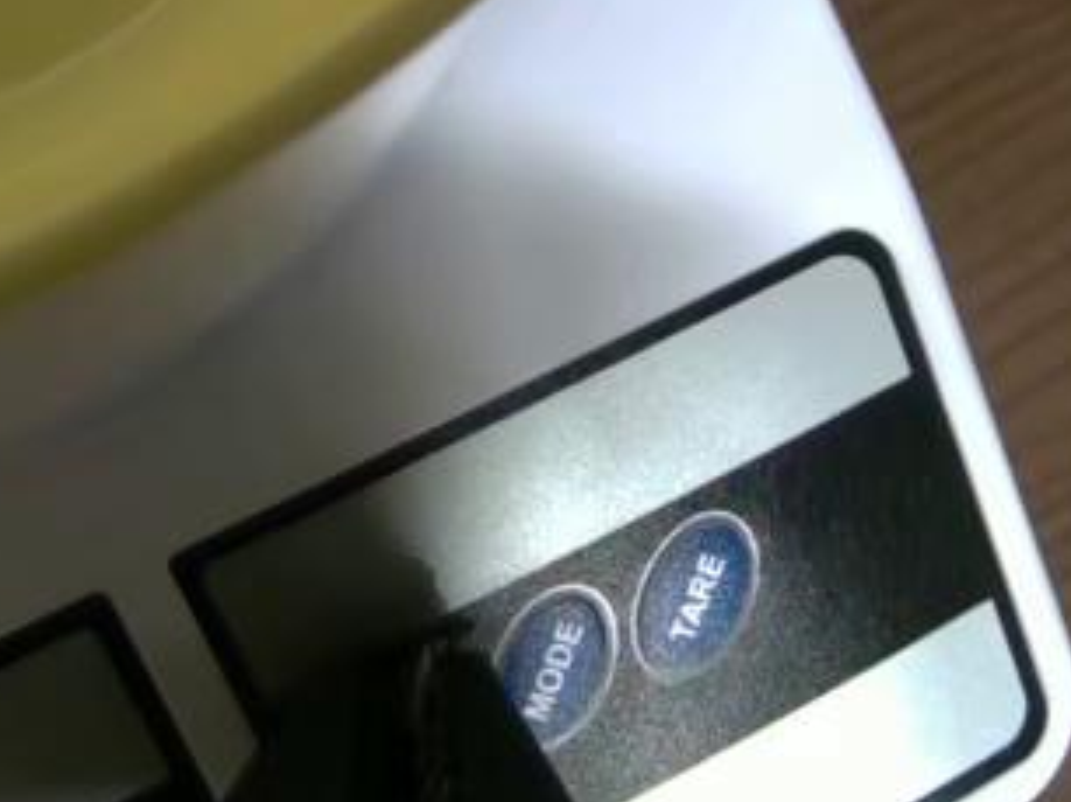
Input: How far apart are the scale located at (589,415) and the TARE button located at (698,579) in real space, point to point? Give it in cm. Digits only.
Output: 1.8
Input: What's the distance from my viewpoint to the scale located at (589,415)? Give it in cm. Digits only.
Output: 9.7
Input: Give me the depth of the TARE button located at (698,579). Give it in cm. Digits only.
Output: 10.0
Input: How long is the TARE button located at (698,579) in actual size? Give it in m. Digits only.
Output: 0.016
